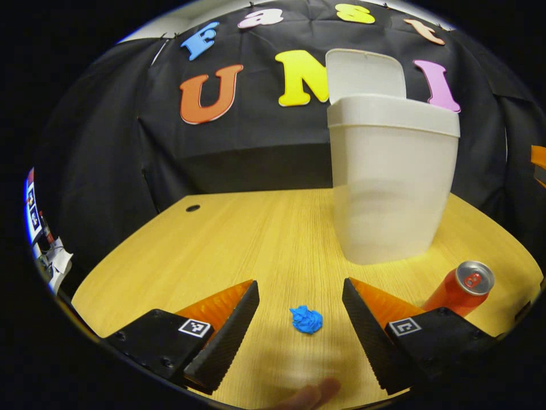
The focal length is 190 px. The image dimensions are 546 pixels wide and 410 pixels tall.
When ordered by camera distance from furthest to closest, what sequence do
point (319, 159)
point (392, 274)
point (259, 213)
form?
1. point (319, 159)
2. point (259, 213)
3. point (392, 274)

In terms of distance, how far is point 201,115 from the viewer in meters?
0.571

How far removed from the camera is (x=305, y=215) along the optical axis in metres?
0.414

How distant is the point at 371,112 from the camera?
5.74 inches

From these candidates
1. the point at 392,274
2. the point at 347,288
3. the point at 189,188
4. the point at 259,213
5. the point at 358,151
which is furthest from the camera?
the point at 189,188

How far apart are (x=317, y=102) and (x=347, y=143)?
0.416 metres

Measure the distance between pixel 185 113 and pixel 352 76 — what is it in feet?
2.010

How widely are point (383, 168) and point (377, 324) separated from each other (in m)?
0.176

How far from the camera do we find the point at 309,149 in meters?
0.534

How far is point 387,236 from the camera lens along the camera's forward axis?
21.1 cm

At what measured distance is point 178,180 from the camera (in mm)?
699

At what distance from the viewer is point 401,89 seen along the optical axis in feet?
0.762

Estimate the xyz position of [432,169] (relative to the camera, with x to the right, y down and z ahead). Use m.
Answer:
(0.193, -0.053, 0.156)

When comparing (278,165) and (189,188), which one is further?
(189,188)

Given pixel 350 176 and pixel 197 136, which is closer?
pixel 350 176

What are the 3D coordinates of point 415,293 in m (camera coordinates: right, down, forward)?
(0.177, 0.132, 0.153)

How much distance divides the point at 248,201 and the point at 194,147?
33.3 centimetres

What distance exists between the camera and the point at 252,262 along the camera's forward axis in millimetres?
277

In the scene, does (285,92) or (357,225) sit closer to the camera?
(357,225)

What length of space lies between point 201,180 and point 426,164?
0.693 metres

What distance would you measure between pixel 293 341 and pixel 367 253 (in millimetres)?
170

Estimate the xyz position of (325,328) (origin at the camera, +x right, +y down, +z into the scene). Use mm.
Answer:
(50, 155, 151)

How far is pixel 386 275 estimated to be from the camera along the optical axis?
0.202 m
